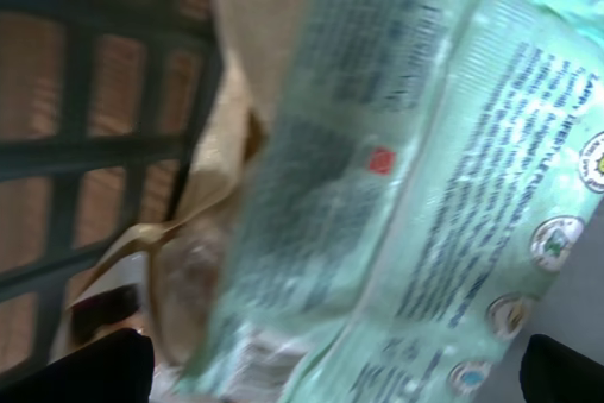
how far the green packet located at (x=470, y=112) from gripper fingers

64 millimetres.

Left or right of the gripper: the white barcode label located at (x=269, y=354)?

Left.

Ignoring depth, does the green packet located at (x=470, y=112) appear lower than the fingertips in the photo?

No.

